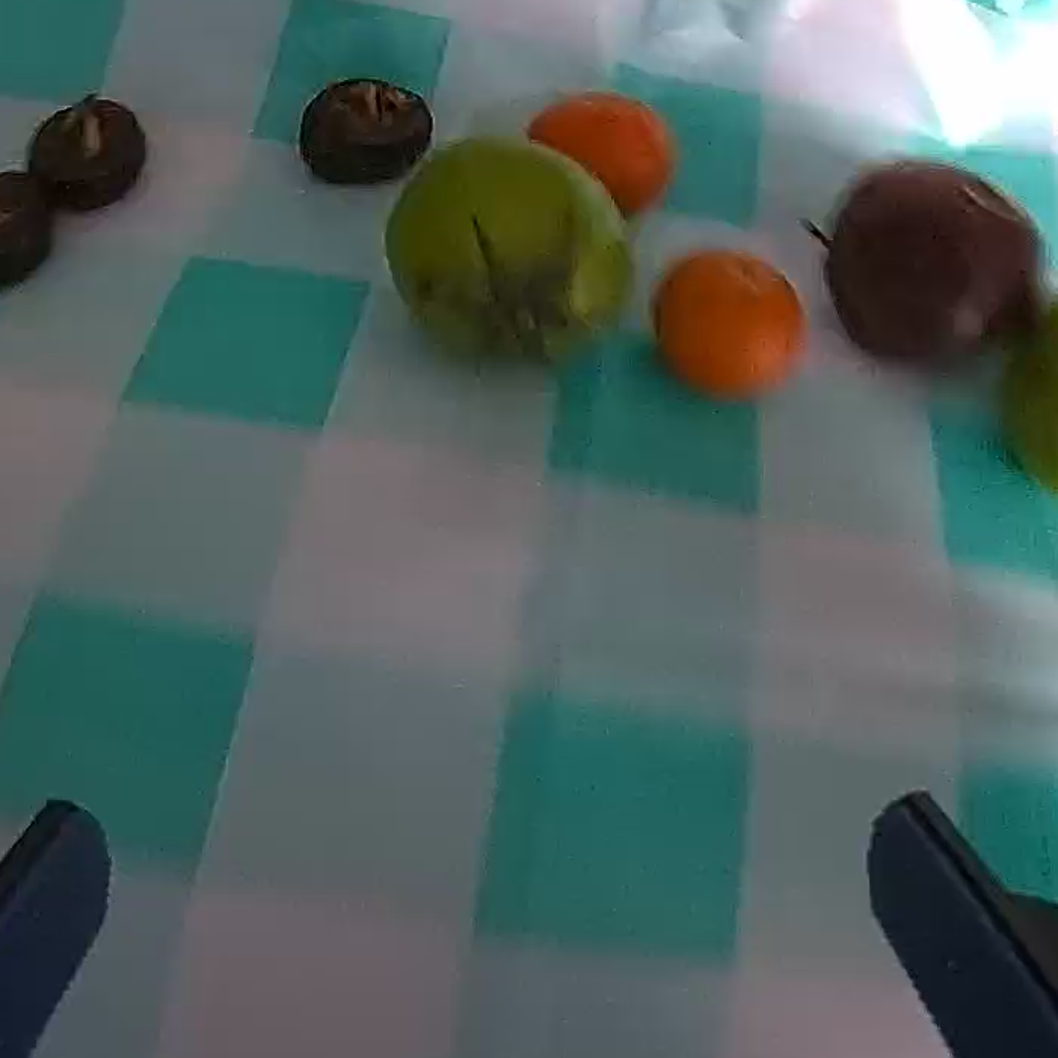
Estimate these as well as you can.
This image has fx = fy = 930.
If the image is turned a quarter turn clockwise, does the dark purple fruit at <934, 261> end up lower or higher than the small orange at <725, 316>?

lower

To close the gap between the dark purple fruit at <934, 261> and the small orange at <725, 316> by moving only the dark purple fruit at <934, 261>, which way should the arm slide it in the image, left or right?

left

